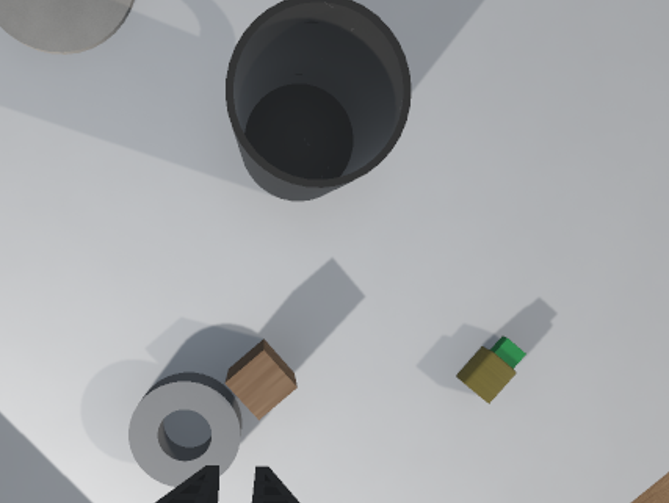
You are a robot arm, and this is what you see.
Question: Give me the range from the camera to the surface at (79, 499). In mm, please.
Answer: Depth: 299mm.

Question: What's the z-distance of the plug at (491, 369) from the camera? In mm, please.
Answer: Looks like 314mm.

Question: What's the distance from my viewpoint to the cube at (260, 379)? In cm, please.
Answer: Roughly 28.3cm.

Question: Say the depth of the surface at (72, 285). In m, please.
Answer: About 0.293m from the camera.

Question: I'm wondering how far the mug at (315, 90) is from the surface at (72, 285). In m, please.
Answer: Just about 0.185m.

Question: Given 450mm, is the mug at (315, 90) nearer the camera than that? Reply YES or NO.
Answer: YES

